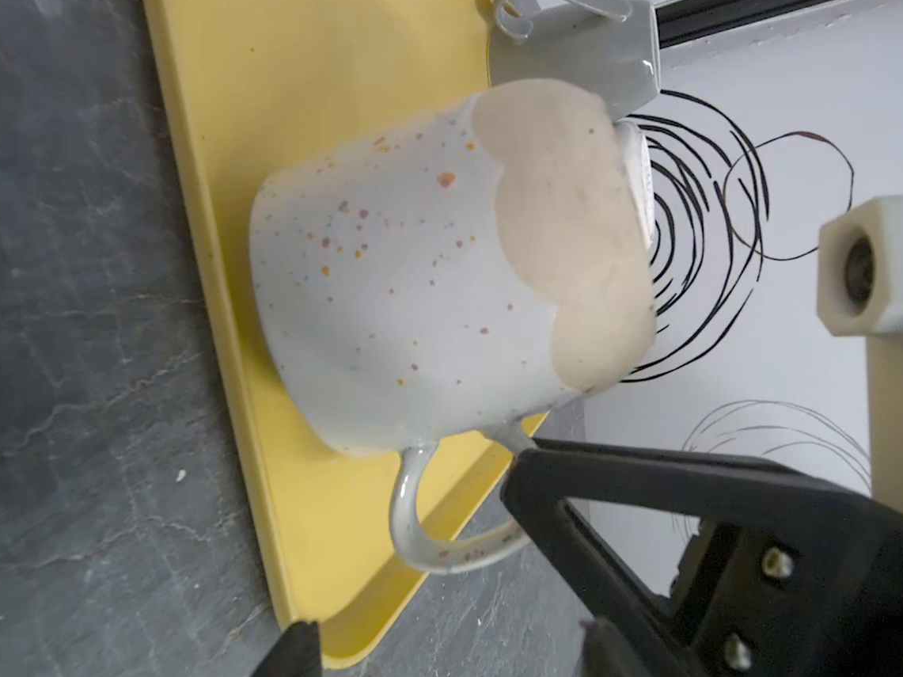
Suppose the white speckled mug @ (454, 283) stays put and the grey mug @ (592, 42) is blown toward it. Would the grey mug @ (592, 42) drift to the right in the photo?
A. yes
B. no
B
If a robot wrongly reported which side of the white speckled mug @ (454, 283) the grey mug @ (592, 42) is on, what did it report, left or right?
A. left
B. right
A
If this photo were flipped upside down, would the grey mug @ (592, 42) appear above the white speckled mug @ (454, 283)?
A. no
B. yes
A
